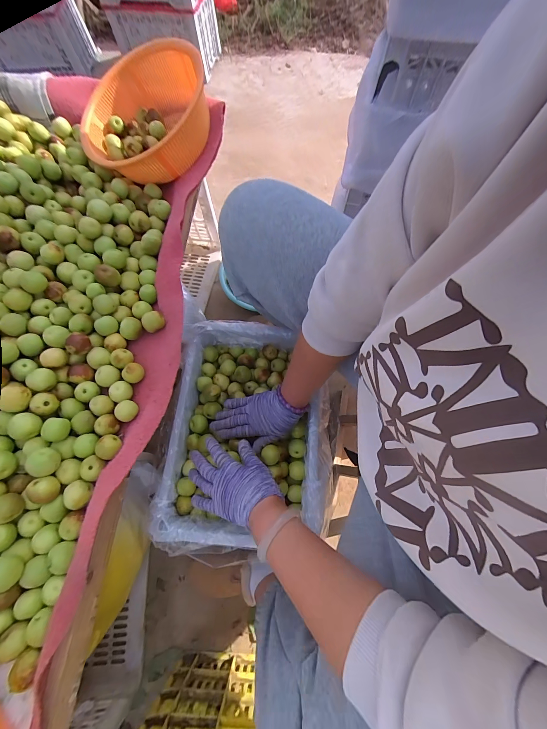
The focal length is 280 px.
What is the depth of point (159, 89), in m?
0.46
